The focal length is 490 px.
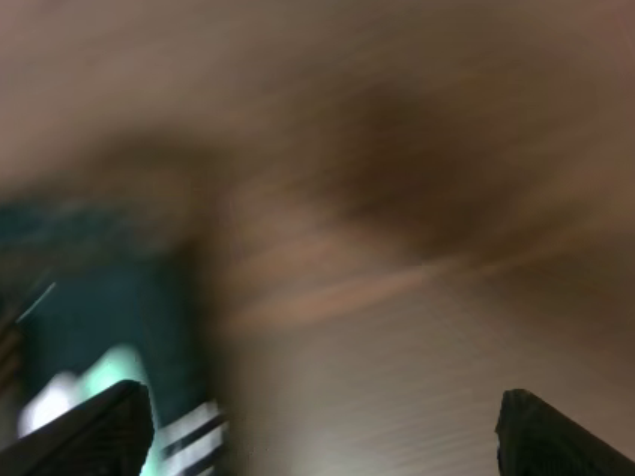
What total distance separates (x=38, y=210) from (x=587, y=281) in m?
0.303

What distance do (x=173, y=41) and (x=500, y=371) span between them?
0.262 meters

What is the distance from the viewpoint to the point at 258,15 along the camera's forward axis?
0.291 meters

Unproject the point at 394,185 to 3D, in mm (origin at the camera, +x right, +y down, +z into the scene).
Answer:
(41, -28, 260)

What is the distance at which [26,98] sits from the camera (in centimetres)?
30.3

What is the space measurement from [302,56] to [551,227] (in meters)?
0.165

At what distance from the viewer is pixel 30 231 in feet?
0.932

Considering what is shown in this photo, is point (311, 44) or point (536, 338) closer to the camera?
point (536, 338)

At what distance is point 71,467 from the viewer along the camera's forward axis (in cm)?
6.9

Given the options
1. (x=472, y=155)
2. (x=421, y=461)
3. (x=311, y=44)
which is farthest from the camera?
(x=311, y=44)

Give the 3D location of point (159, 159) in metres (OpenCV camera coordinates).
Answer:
(-0.091, -0.045, 0.282)

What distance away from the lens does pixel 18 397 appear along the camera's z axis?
0.869 feet

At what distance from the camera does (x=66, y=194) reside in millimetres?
286

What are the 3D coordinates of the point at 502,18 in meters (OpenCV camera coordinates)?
(0.103, -0.122, 0.270)

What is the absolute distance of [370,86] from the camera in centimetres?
27.3

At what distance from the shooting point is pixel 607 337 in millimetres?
231

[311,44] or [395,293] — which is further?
[311,44]

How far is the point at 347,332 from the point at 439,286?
0.052 metres

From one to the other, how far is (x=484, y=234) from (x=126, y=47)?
0.782 ft

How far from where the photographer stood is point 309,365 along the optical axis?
0.812ft

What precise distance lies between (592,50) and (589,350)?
15.8 centimetres

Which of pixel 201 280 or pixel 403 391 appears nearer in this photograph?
pixel 403 391

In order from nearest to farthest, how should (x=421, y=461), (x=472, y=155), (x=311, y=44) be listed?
(x=421, y=461) < (x=472, y=155) < (x=311, y=44)
